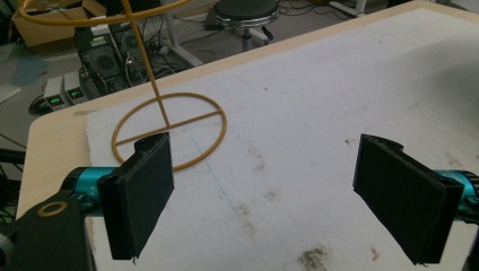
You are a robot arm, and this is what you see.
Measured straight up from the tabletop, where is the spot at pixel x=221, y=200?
0.0 inches
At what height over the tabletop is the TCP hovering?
5.8 inches
